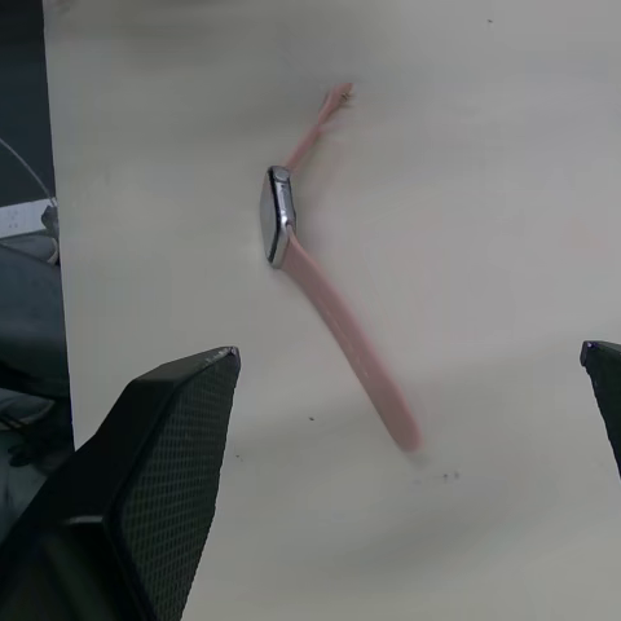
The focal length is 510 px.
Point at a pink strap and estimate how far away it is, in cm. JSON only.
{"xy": [387, 397], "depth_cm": 21.7}
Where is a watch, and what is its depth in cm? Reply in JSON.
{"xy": [286, 255], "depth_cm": 24.0}
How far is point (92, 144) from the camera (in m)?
0.267
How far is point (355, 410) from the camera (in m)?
0.214
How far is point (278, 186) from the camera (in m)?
0.242
